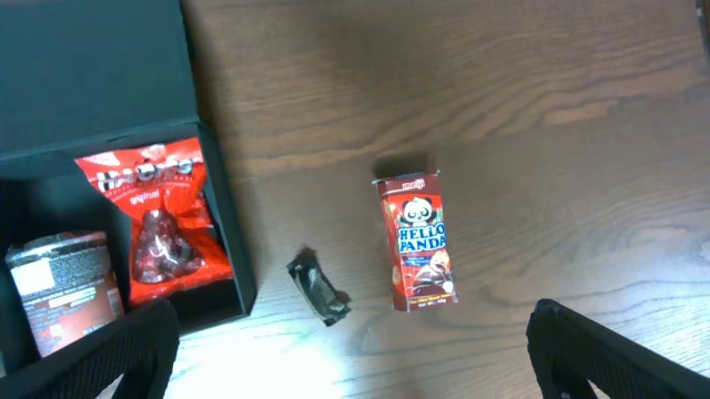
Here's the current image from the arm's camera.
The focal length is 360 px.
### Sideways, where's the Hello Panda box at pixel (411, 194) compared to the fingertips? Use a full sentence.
Measured sideways from the fingers, the position of the Hello Panda box is 6.0 cm right.

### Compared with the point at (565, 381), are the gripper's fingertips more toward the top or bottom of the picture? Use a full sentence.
The gripper's fingertips are nearer the top of the picture than the point at (565, 381).

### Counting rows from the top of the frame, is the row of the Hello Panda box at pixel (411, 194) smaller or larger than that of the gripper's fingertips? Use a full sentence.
The row number is smaller for the Hello Panda box at pixel (411, 194).

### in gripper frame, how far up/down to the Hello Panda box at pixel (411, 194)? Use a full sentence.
The up/down move of the end effector in its own frame that lines it up with the Hello Panda box at pixel (411, 194) is 8.2 cm down.

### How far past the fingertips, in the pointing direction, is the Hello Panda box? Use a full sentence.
Measured along the approach axis, the fingertips are short of the Hello Panda box by 27.2 cm.

